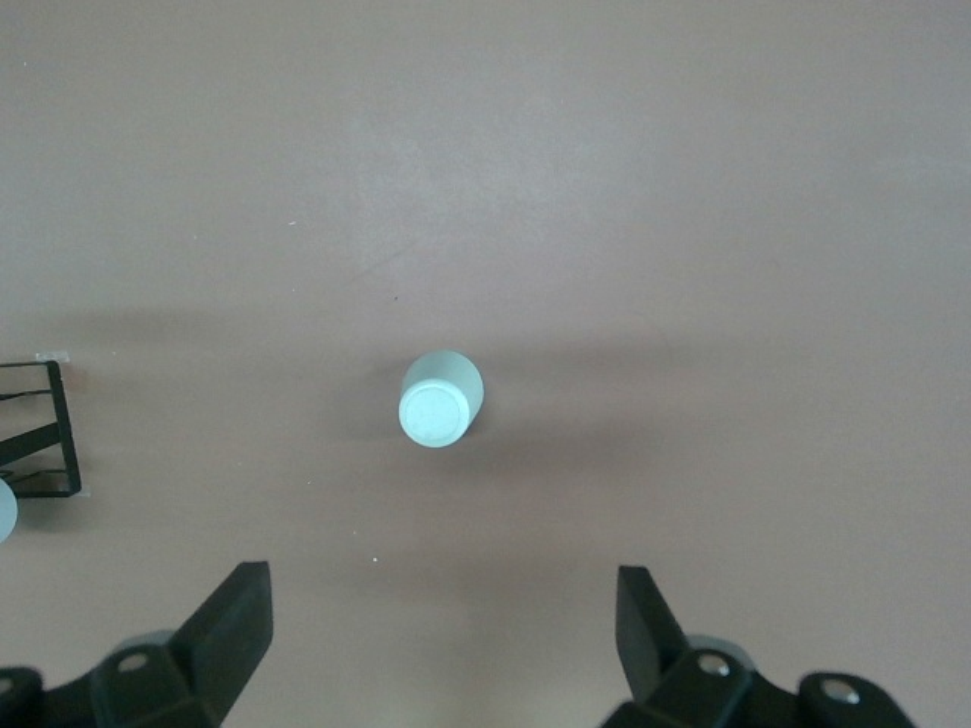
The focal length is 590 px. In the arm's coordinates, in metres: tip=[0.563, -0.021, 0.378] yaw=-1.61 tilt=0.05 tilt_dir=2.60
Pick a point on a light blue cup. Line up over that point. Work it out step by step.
Light blue cup: at (443, 390)
Spot straight below the gripper: (482, 367)
Error right in the image ≈ -0.027 m
Error up in the image ≈ -0.002 m
Image right, in the arm's axes = (cos(yaw), sin(yaw)) = (cos(-1.61), sin(-1.61)) = (-0.039, -0.999)
Image up, in the arm's axes = (-sin(yaw), cos(yaw)) = (0.999, -0.039)
Move = error right × image right + error up × image up = -0.027 × (-0.039, -0.999) + (-0.002) × (0.999, -0.039) = (-0.001, 0.027) m
New position = tip + move = (0.563, -0.021) + (-0.001, 0.027) = (0.562, 0.006) m
Distance to move = √((-0.001)² + 0.027²) = 0.027 m
Already lined up (within 0.02 m)? 0.027 ≥ 0.02, so no
